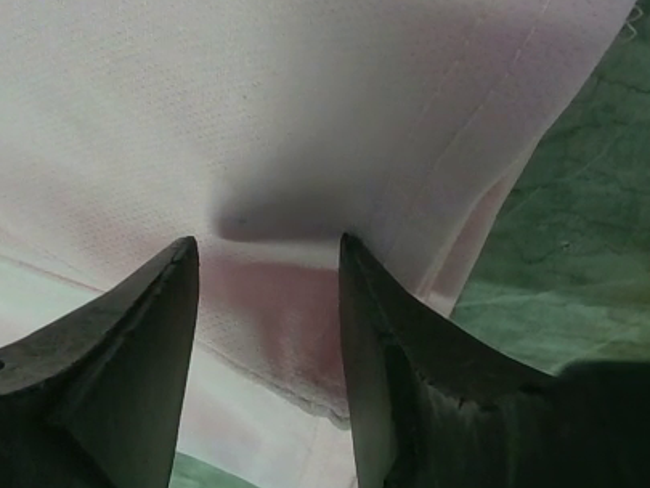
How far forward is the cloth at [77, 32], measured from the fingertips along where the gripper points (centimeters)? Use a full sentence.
Moving straight along its axis, the tool tip reaches the level of the cloth at [77, 32] after 2.6 centimeters.
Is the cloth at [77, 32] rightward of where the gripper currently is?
no
